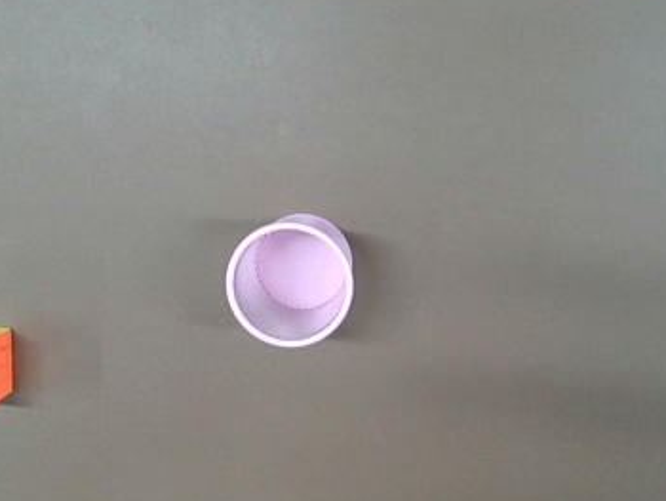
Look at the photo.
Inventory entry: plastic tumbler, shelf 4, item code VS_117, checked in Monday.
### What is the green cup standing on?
The cup is pink, not green, and it stands on a plain grey surface.

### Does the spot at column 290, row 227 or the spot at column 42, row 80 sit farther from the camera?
the spot at column 42, row 80

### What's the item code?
VS_117

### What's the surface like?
It is a plain, smooth-looking grey surface with some soft shadows.

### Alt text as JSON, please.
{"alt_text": "Top-down view of an empty pink cup on a plain grey surface, with part of an orange object at the left edge."}

